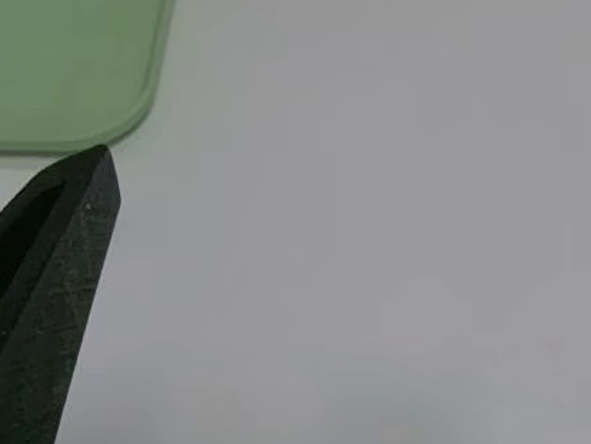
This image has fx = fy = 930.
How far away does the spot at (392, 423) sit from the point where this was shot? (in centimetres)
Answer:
31.7 centimetres.
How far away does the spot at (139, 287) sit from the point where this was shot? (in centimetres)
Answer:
35.3 centimetres.
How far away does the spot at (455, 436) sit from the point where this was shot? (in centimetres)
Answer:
31.3 centimetres.
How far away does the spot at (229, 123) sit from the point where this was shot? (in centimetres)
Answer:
39.6 centimetres.
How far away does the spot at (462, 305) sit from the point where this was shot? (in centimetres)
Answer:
34.1 centimetres.
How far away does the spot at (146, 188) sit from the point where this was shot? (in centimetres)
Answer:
37.8 centimetres.
